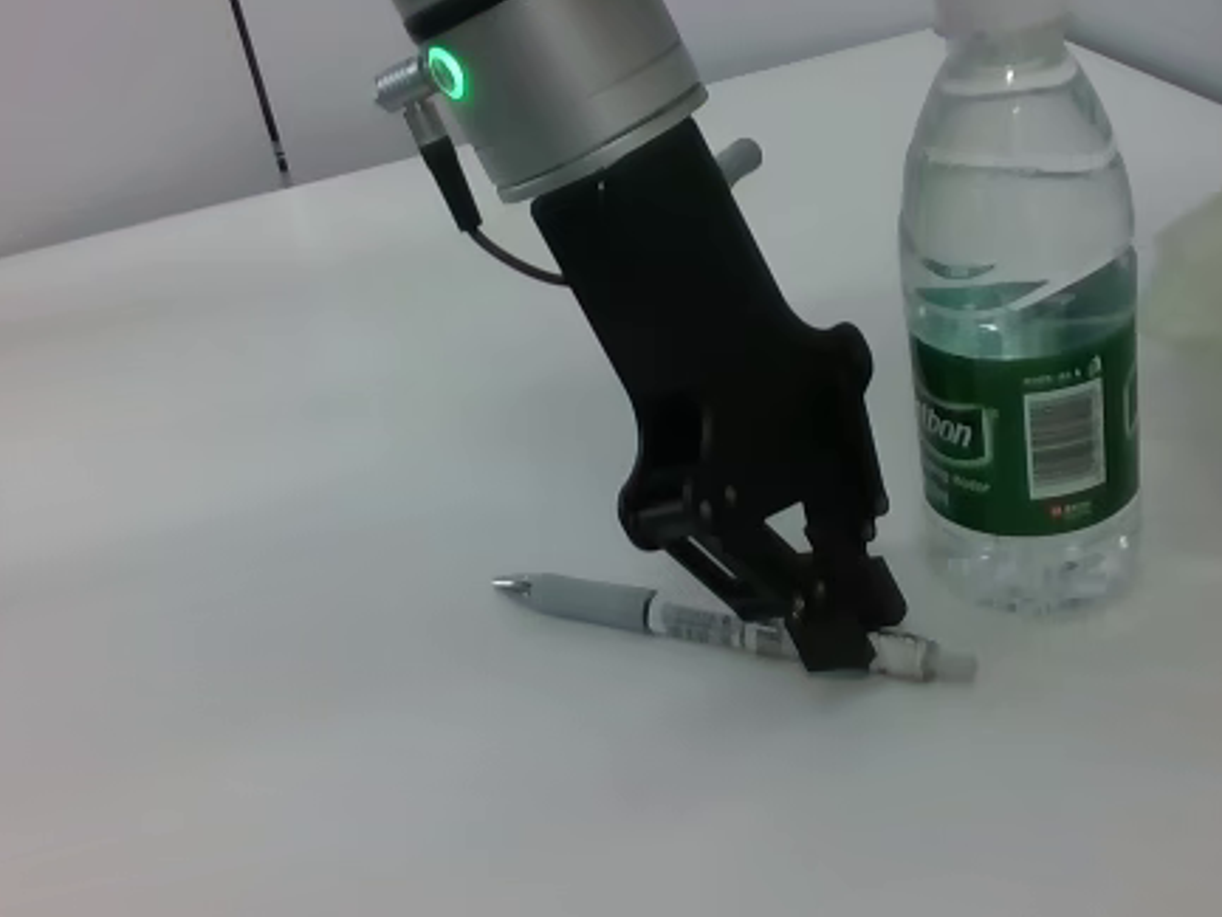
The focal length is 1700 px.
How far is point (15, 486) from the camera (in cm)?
62.8
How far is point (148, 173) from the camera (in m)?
0.88
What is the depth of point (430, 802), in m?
0.44
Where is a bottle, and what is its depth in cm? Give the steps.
Position in the image: (1017, 213)
Edges: (904, 273), (1136, 270)
Apparent size = √((1136 − 904)² + (273 − 270)²) = 232 px
Physical size ≈ 5.7 cm
Distance from the camera = focal length × physical size ÷ apparent size = 1700 × 5.7 ÷ 232 = 41.8 cm
